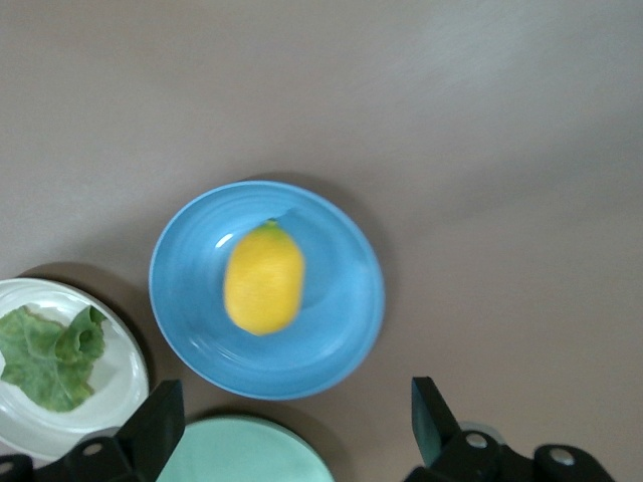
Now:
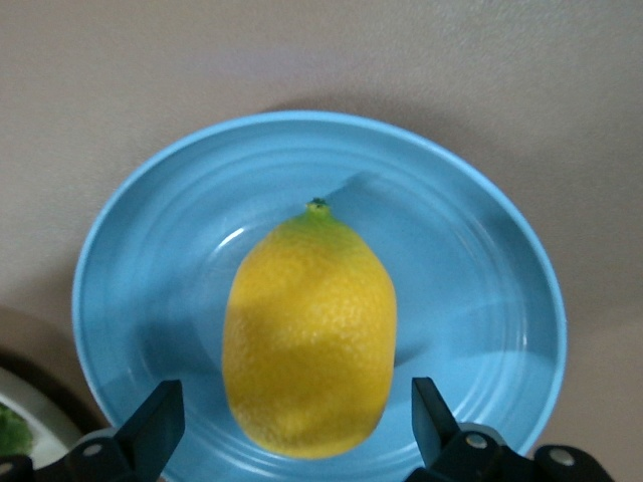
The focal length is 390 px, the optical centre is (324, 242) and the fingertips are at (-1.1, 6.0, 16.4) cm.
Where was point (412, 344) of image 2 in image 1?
[316, 295]
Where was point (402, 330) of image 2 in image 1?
[311, 286]
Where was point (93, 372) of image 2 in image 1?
[156, 305]
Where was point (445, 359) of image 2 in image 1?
[331, 304]
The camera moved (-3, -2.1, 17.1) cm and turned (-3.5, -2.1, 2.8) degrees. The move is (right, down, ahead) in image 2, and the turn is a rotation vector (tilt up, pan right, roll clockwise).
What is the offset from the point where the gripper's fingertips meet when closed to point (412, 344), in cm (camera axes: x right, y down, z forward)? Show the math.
Same point in image 1: (316, 295)
Lens distortion: small
Without the rotation = (316, 295) rotated by (3.5, 2.1, -2.8) degrees = (332, 271)
Parallax in x = 332 - 412 = -80 px
Pixels from centre = 332 - 324 = 8 px
Depth = (focal length · move right - pixels from centre · move ahead) / parallax = (390 · (-3) - 8 · 17.1) / (-80) = (-1170 - 136.8) / (-80) = -1306.8 / (-80) = 16.3 cm
Right of the camera = (x - centre x) · depth / focal length = (412 - 324) · 16.3 / 390 = 3.7 cm
Down from the camera = (y - centre y) · depth / focal length = (344 - 242) · 16.3 / 390 = 4.3 cm
From the fingertips = (right, down, depth) - fingertips = (3.7, 4.3, 16.3) - (-1.1, 6.0, 16.4) = (4.8, -1.7, -0.1) cm
Between the fingers? maybe
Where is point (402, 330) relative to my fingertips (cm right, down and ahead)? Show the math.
Same point in image 1: (311, 286)
Lens distortion: small
Without the rotation = (311, 286) rotated by (3.5, 2.1, -2.8) degrees = (327, 262)
Parallax in x = 327 - 402 = -75 px
Pixels from centre = 327 - 324 = 3 px
Depth = (focal length · move right - pixels from centre · move ahead) / parallax = (390 · (-3) - 3 · 17.1) / (-75) = (-1170 - 51.3) / (-75) = -1221.3 / (-75) = 16.3 cm
Right of the camera = (x - centre x) · depth / focal length = (402 - 324) · 16.3 / 390 = 3.3 cm
Down from the camera = (y - centre y) · depth / focal length = (330 - 242) · 16.3 / 390 = 3.7 cm
From the fingertips = (right, down, depth) - fingertips = (3.3, 3.7, 16.3) - (-1.1, 6.0, 16.4) = (4.4, -2.3, -0.1) cm
Between the fingers? no
